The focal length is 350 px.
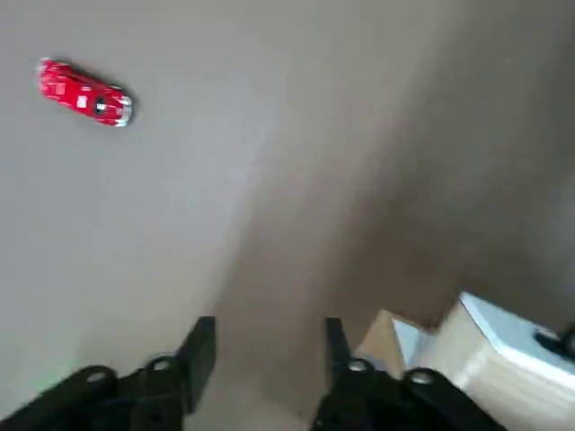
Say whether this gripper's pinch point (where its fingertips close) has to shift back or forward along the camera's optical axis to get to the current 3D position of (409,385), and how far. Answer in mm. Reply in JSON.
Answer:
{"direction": "back", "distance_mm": 58}

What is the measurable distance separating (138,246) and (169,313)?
11.5 cm

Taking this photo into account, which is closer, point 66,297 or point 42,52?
point 42,52

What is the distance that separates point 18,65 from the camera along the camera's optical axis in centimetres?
42.7

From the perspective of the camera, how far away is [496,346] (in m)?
0.287

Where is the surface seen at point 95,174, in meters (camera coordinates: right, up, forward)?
(-0.260, 0.062, 0.465)

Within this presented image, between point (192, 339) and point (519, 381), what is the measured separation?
30.6 centimetres

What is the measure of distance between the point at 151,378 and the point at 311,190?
356mm

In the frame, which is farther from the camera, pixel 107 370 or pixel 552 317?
pixel 552 317

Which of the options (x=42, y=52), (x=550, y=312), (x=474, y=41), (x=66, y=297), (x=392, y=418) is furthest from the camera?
(x=66, y=297)

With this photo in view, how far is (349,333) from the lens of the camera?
0.505 m

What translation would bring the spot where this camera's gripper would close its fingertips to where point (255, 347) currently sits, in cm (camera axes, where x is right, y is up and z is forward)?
(-4.3, -14.5, 37.7)

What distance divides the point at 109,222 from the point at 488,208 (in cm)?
49.9

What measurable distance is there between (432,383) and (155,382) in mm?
77

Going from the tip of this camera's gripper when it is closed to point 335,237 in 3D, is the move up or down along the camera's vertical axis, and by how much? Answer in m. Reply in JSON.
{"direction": "up", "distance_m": 0.028}

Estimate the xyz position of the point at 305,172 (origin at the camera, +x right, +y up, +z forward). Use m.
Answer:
(0.020, 0.059, 0.432)

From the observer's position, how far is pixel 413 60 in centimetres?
37.6

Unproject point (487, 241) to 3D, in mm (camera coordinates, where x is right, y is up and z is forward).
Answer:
(249, -27, 435)

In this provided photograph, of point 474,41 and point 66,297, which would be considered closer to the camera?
point 474,41

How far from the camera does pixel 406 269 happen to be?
0.461 metres

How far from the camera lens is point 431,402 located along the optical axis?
0.089 meters

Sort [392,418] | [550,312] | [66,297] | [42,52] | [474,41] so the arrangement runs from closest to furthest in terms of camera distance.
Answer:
1. [392,418]
2. [474,41]
3. [42,52]
4. [550,312]
5. [66,297]

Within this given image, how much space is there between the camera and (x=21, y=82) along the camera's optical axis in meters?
0.434

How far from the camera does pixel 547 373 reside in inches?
11.18

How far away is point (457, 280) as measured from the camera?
0.457 metres

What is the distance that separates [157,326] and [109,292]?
0.295 ft

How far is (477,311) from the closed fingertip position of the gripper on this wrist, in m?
0.259
